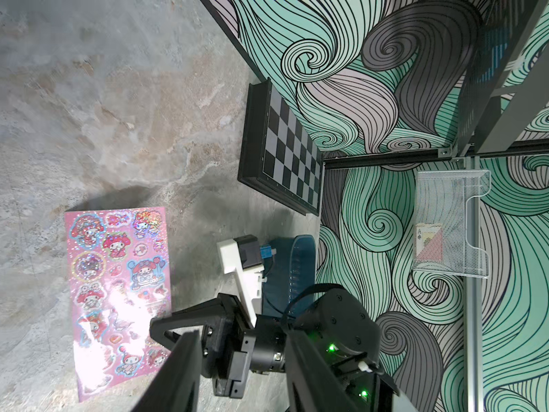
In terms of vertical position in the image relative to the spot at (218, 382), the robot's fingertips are further up.
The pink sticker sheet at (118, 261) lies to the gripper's left.
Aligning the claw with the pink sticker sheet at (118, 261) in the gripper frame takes 12.0 cm left and 5.3 cm down.
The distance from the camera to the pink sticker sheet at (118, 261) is 22.2 cm.
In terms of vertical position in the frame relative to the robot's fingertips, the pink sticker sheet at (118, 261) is further up.
